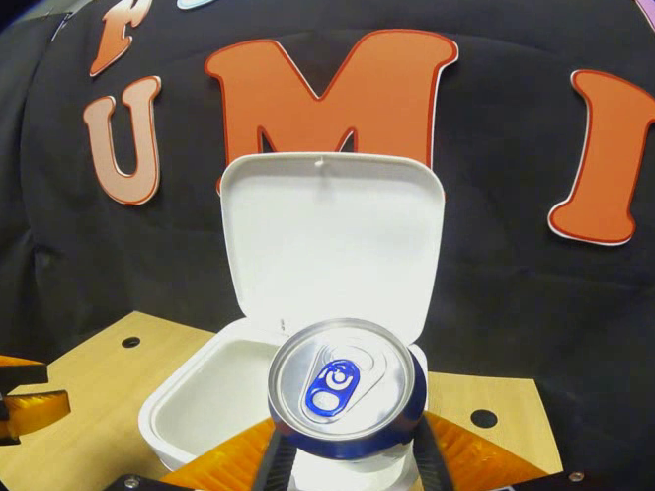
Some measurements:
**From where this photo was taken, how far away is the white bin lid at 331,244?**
0.253 meters

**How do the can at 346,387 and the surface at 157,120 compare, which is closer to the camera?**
the can at 346,387

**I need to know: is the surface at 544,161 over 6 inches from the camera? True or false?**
true

